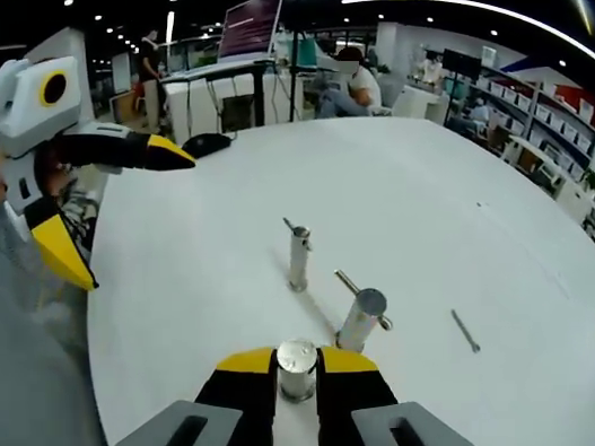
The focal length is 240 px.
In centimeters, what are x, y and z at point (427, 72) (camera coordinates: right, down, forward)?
(243.3, -288.1, 335.2)

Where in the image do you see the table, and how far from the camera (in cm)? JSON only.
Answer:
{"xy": [370, 204], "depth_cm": 32.0}

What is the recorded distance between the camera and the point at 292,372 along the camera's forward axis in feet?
0.323

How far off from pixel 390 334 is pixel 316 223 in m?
0.153

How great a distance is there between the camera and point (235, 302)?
0.194m

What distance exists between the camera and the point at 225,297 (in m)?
0.197

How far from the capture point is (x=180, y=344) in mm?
156

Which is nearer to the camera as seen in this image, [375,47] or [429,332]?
[429,332]

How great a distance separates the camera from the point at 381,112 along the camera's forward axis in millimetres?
2014

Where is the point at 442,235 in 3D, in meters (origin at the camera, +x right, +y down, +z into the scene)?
(0.193, 0.013, 0.278)

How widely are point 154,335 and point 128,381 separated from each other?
49 millimetres

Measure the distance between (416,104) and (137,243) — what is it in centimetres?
364.2

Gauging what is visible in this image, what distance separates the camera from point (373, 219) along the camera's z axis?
29.5cm

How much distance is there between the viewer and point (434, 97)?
2901 millimetres

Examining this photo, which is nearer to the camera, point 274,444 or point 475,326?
point 274,444

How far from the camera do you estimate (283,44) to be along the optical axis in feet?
6.780

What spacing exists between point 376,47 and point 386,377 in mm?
6304

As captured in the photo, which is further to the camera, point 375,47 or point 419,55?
point 375,47
